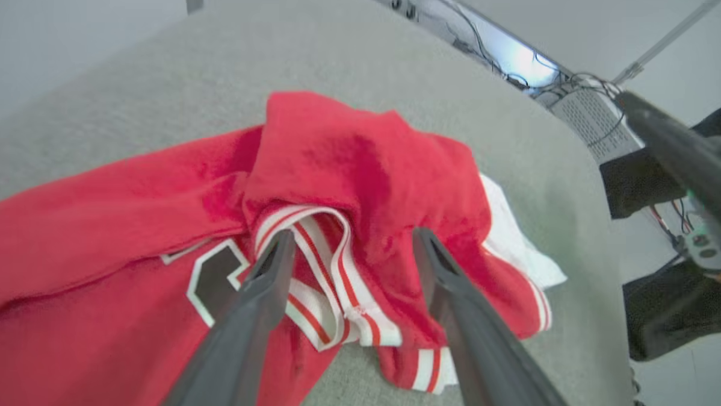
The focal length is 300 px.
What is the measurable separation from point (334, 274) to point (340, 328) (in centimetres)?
2.6

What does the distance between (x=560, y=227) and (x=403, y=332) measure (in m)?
0.214

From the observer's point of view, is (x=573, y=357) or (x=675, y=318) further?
(x=675, y=318)

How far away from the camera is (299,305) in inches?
5.52

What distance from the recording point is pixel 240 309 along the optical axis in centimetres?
7.2

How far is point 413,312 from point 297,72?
20.0 cm

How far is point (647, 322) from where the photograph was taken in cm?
60.7

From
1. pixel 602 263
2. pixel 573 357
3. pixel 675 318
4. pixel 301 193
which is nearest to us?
pixel 301 193

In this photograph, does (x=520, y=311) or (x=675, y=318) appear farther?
(x=675, y=318)

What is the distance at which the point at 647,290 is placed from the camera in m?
0.631

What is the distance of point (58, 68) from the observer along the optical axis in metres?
0.258

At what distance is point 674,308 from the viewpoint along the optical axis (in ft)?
1.903

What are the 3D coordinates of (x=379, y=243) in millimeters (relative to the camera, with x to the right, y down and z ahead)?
(9, 19, 140)

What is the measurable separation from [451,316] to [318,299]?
8.3 cm

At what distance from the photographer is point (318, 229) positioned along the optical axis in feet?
0.466

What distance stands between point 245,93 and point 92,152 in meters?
0.099

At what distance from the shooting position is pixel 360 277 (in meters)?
0.146

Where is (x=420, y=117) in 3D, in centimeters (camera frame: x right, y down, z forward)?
(5.3, -7.6, 26.3)

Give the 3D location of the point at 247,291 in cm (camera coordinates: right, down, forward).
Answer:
(-3.0, 2.3, 7.7)

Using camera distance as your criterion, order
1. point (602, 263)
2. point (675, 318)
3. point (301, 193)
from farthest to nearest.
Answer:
point (675, 318) > point (602, 263) > point (301, 193)

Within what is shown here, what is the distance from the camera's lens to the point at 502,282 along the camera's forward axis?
15.1 centimetres

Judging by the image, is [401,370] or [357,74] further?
[357,74]

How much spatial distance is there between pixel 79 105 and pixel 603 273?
432 millimetres
